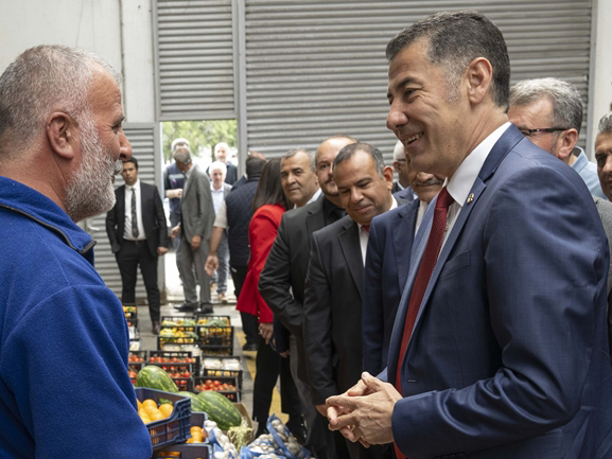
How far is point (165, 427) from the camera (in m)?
3.836
